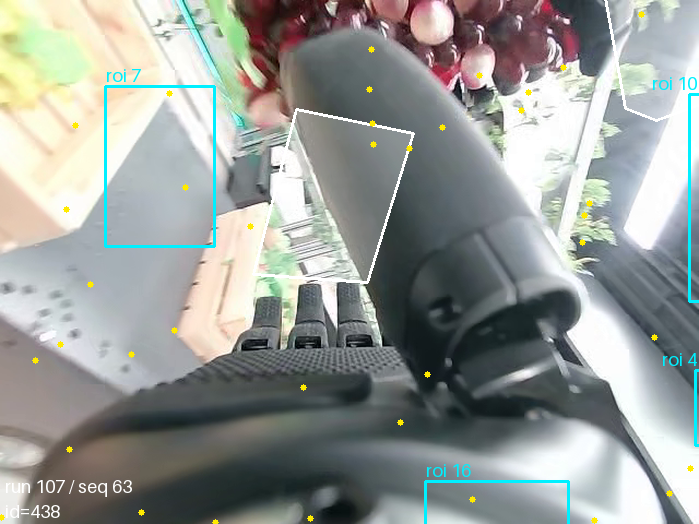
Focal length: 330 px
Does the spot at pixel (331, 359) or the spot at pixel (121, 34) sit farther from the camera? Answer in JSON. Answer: {"estimate": "spot at pixel (121, 34)"}
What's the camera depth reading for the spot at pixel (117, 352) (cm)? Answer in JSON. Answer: {"estimate_cm": 44.8}
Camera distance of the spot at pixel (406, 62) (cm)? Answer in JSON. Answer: {"estimate_cm": 7.3}
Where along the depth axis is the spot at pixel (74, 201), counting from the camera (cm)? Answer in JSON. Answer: {"estimate_cm": 30.0}
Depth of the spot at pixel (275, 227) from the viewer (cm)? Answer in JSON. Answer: {"estimate_cm": 92.1}
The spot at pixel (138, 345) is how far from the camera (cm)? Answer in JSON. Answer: {"estimate_cm": 48.3}
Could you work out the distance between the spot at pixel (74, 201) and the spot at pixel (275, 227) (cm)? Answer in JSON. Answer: {"estimate_cm": 62.2}
